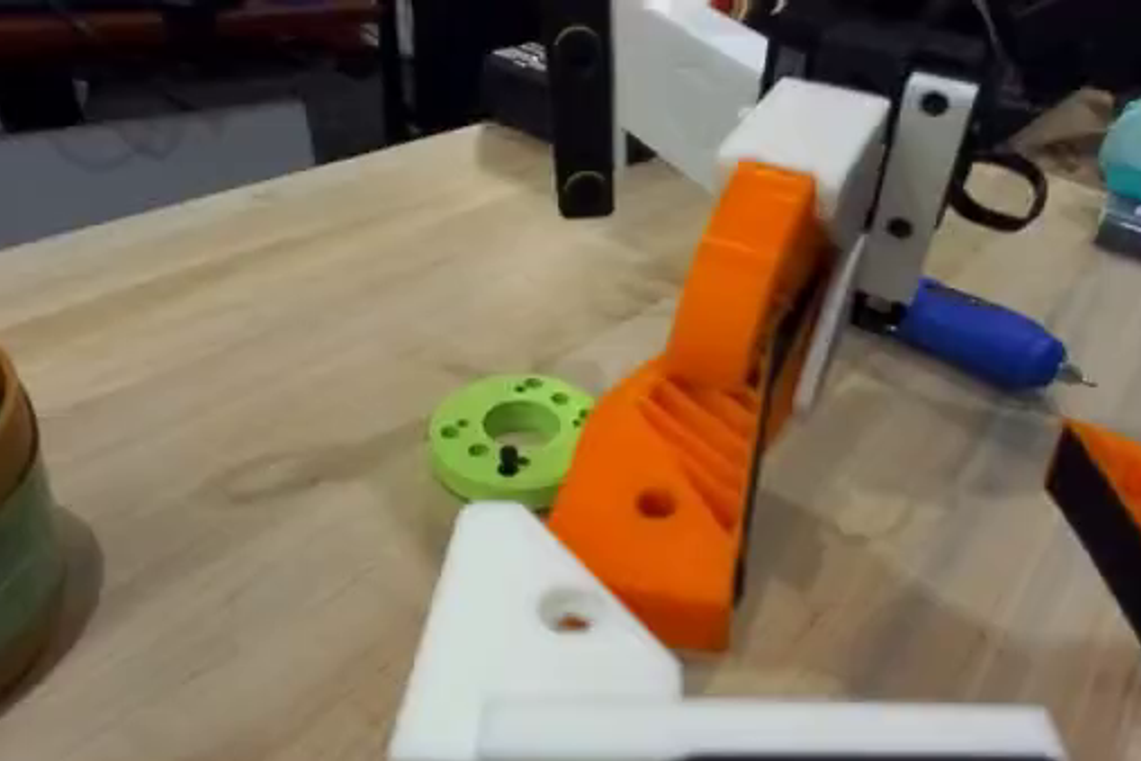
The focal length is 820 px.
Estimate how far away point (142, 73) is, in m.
1.366
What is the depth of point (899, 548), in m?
0.406
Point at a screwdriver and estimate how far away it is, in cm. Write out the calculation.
Pixel: (991, 341)
Endpoints: (984, 378), (1014, 313)
Apparent size = sqrt((1014 - 984)^2 + (378 - 313)^2) = 72 px
Real size ≈ 4.5 cm
Depth = focal length * real size / apparent size = 820 * 4.5 / 72 = 51.2 cm
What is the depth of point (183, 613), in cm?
32.3
